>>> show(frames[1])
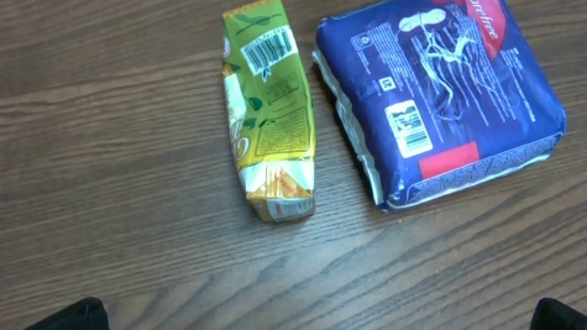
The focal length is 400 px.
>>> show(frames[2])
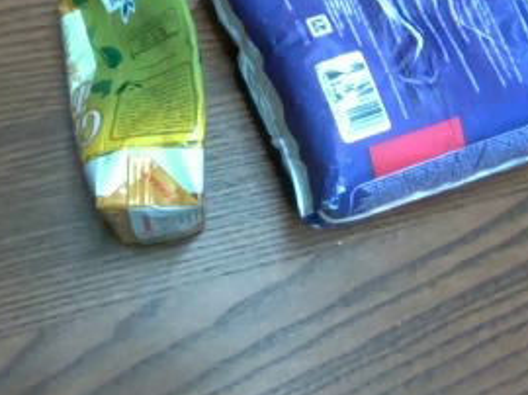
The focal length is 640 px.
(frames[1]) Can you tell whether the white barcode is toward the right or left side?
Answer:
right
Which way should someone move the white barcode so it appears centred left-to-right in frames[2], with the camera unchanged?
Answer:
left
